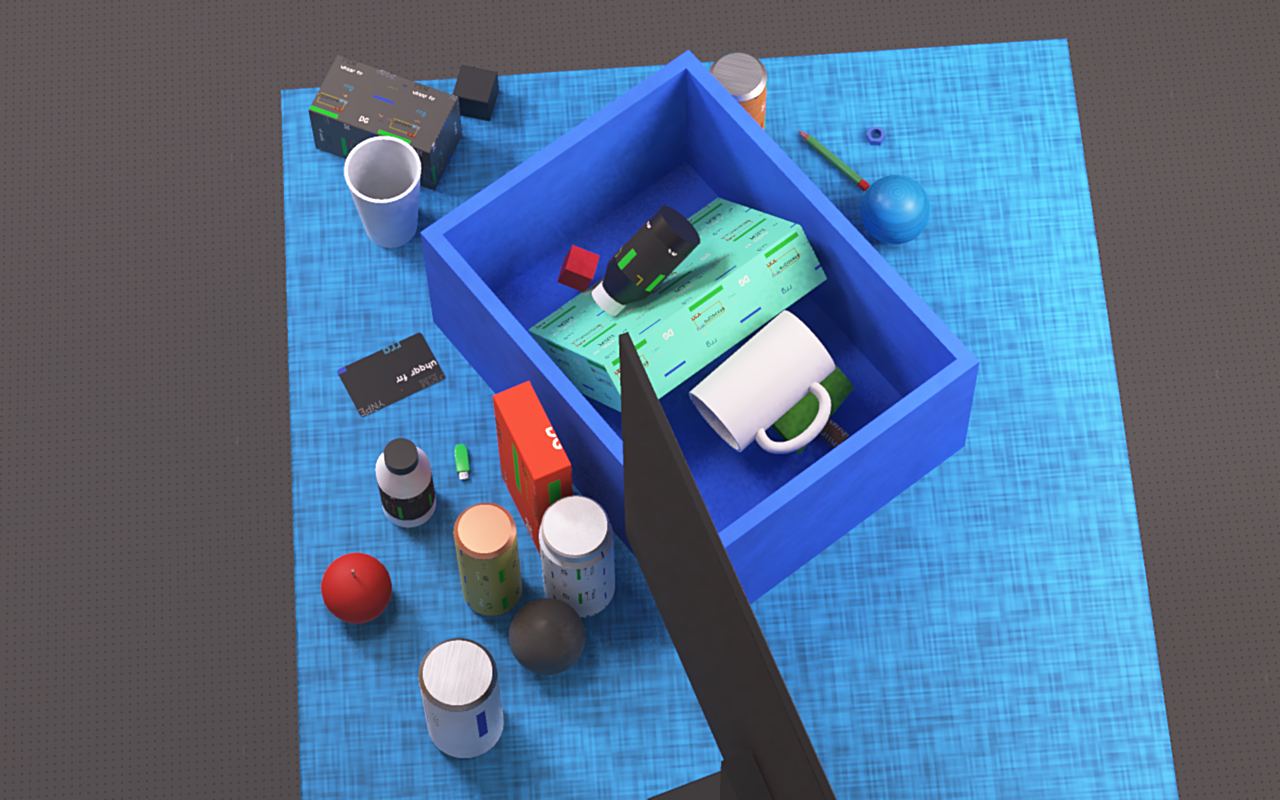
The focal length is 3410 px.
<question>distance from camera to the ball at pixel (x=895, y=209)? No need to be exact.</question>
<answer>3.1 m</answer>
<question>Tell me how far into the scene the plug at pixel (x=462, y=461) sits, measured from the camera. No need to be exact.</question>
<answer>3.1 m</answer>
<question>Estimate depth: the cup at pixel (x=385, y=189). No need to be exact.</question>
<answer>3.2 m</answer>
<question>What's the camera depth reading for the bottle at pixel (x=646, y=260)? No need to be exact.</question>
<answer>3.0 m</answer>
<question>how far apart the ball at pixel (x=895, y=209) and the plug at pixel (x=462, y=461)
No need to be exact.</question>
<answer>0.5 m</answer>
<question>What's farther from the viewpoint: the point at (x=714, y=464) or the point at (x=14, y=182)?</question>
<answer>the point at (x=14, y=182)</answer>
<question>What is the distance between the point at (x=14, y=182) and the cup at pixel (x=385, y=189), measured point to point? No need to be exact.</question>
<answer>1.0 m</answer>
